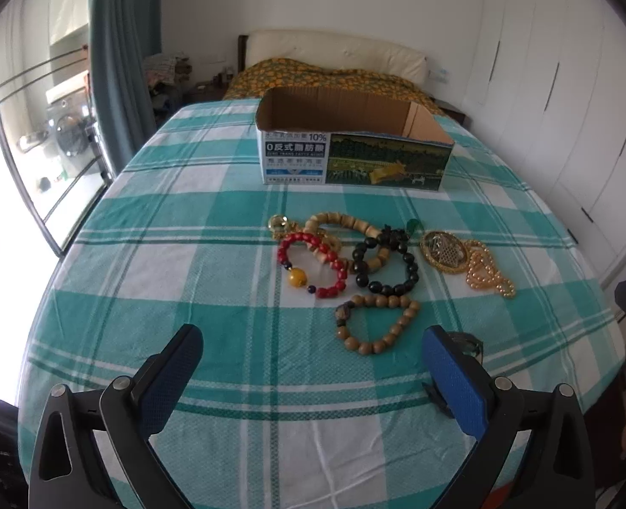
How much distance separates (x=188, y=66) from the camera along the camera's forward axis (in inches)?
67.84

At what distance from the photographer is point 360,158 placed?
328 mm

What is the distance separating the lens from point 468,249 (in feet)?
0.950

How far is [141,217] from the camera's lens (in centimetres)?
29.0

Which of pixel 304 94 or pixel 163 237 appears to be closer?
pixel 163 237

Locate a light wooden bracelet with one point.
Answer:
[339, 226]

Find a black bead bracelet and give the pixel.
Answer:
[387, 264]

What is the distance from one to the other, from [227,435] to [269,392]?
48 millimetres

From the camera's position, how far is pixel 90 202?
4.451 ft

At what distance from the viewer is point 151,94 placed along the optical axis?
1.474 m

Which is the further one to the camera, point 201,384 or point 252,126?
point 252,126

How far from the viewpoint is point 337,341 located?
0.685 ft

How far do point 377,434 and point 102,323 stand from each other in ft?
0.858

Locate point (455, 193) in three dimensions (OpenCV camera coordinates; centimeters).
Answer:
(23.8, -10.2, 38.5)

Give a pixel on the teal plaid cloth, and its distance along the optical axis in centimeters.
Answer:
(211, 268), 24.7 centimeters

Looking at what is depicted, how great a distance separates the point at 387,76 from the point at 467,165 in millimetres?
1979

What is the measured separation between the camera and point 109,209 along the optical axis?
0.296m

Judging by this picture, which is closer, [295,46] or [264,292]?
[264,292]

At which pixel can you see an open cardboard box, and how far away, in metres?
[351, 141], 0.308 metres

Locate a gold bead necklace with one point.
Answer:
(489, 273)

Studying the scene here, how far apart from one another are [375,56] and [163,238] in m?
2.433

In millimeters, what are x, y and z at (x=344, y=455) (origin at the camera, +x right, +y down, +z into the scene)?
(22, 142, 144)

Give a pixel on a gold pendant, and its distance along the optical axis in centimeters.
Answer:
(442, 251), 27.2 centimeters
